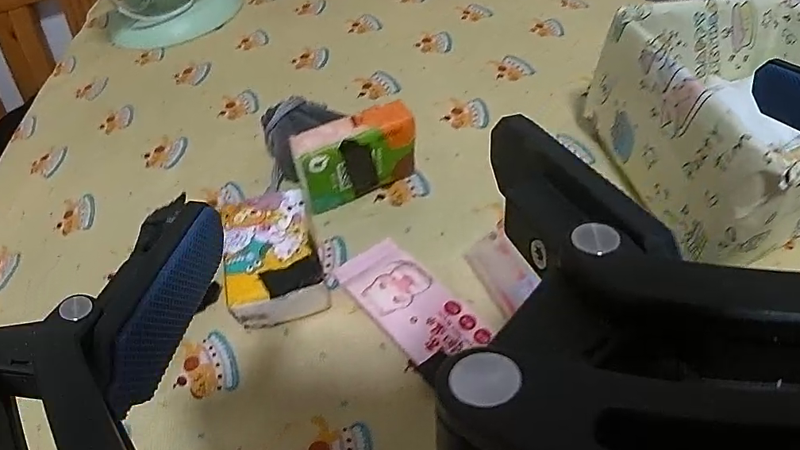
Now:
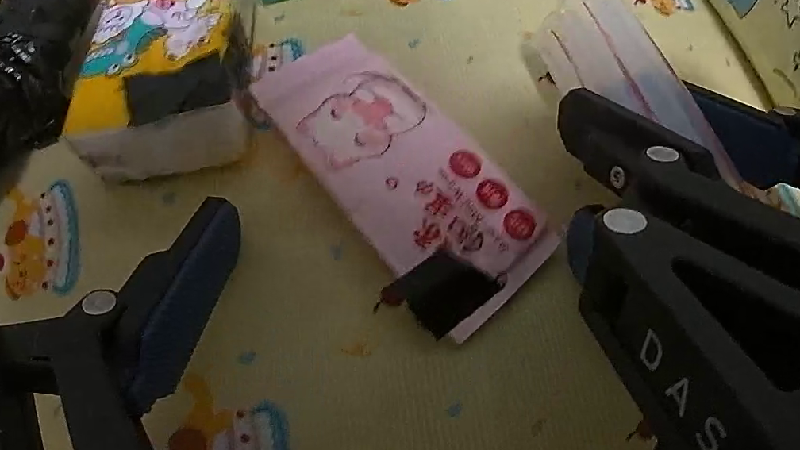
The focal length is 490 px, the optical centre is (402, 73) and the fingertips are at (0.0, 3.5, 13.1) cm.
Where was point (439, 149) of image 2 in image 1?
[438, 301]
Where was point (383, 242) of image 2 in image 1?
[410, 349]
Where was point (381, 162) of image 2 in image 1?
[407, 309]
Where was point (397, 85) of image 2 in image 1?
[414, 267]
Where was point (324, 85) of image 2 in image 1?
[374, 270]
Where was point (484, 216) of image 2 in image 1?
[463, 333]
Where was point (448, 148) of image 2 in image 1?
[443, 300]
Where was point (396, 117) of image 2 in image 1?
[414, 285]
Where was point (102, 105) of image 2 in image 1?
[250, 289]
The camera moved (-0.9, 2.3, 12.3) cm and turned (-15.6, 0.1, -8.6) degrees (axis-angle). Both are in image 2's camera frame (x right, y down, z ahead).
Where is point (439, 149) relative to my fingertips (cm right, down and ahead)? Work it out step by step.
Match in image 1: (438, 301)
Lens distortion: too large to triangulate
Estimated depth ≈ 12.9 cm
Right of the camera = (x - centre x) · depth / focal length = (439 - 402) · 12.9 / 490 = 1.0 cm
Down from the camera = (y - centre y) · depth / focal length = (149 - 73) · 12.9 / 490 = 2.0 cm
Offset = (right, down, depth) - fingertips = (1.0, 2.0, 12.9) - (0.0, 3.5, 13.1) = (1.0, -1.5, -0.2) cm
Between the fingers? maybe
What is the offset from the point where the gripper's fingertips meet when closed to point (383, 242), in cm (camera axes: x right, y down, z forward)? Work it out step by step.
Match in image 1: (410, 349)
Lens distortion: too large to triangulate
Estimated depth ≈ 11.3 cm
Right of the camera ≈ -0.5 cm
Down from the camera ≈ 4.1 cm
Offset = (right, down, depth) - fingertips = (-0.5, 4.1, 11.3) - (0.0, 3.5, 13.1) = (-0.5, 0.6, -1.8) cm
Between the fingers? yes
